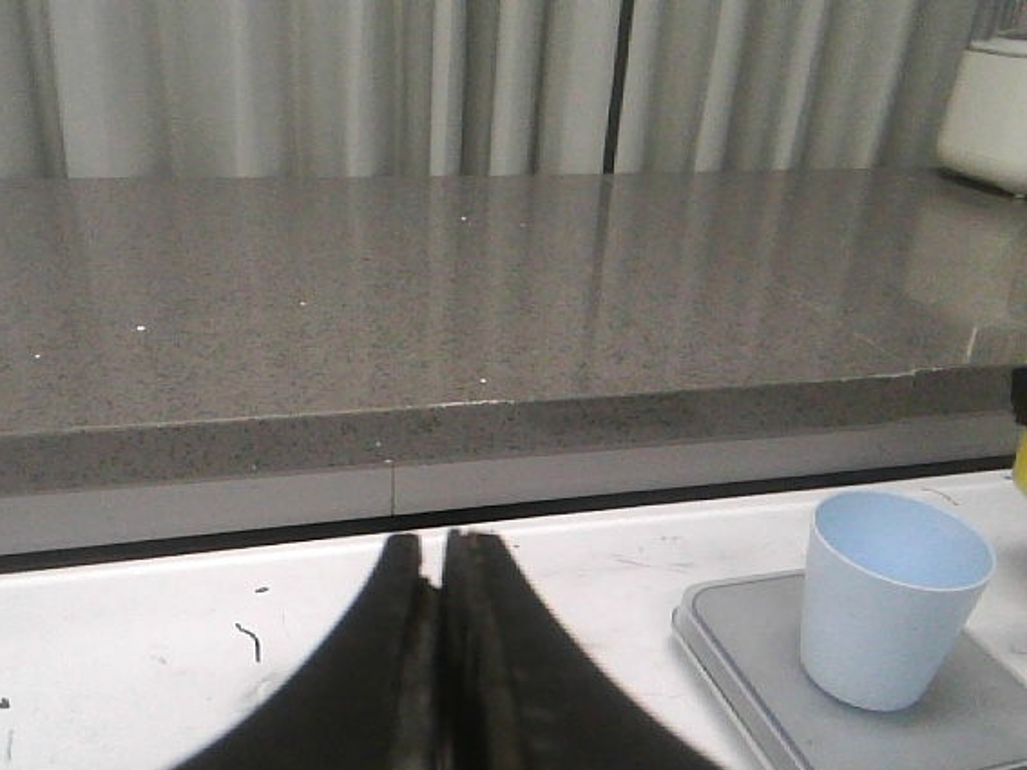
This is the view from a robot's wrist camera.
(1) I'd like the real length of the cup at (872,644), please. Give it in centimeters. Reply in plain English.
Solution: Based on the photo, the length of the cup at (872,644) is estimated at 10.0 cm.
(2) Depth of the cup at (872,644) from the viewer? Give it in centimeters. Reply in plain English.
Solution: The cup at (872,644) lies at roughly 39.5 cm from the camera.
